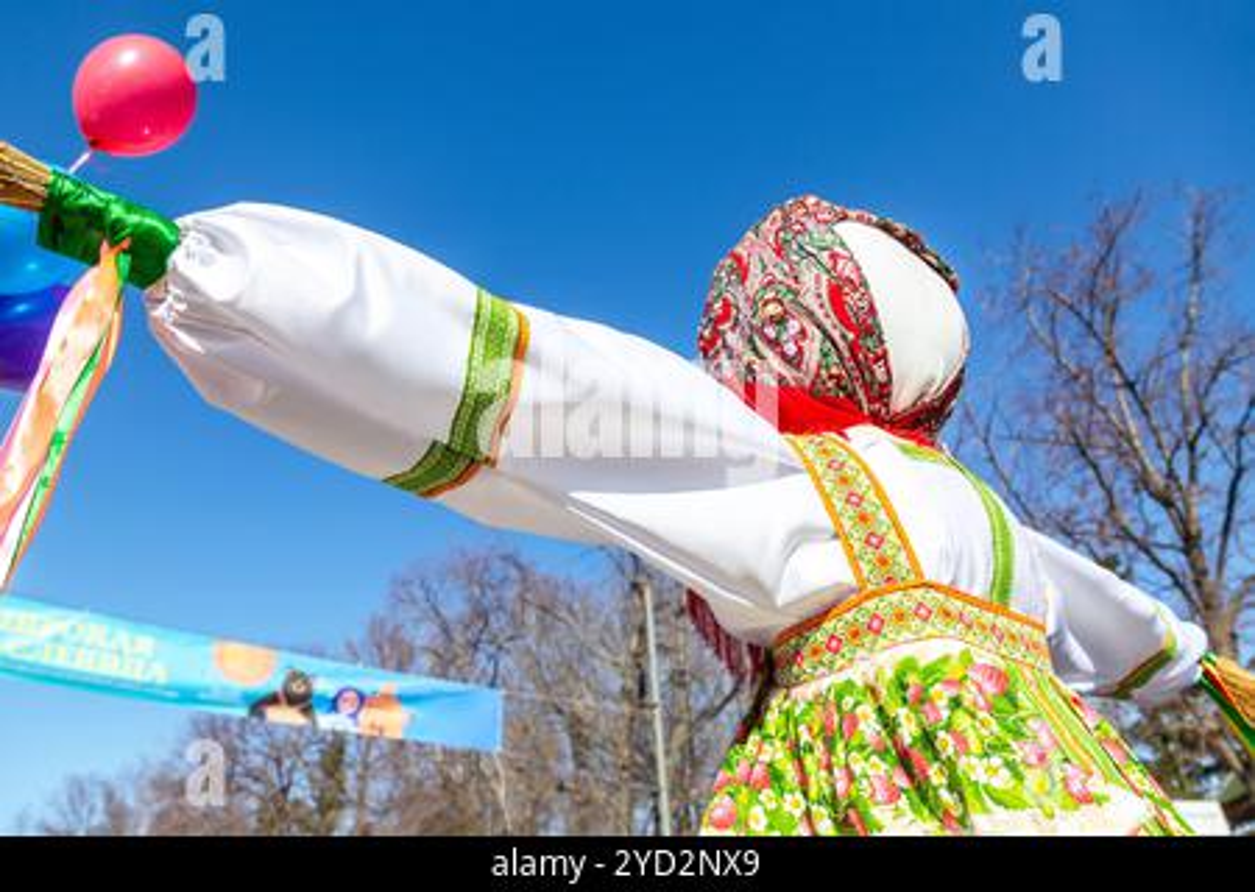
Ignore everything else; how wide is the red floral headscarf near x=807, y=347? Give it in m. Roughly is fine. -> My estimate is 0.4 m.
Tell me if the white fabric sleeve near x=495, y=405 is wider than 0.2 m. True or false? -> True.
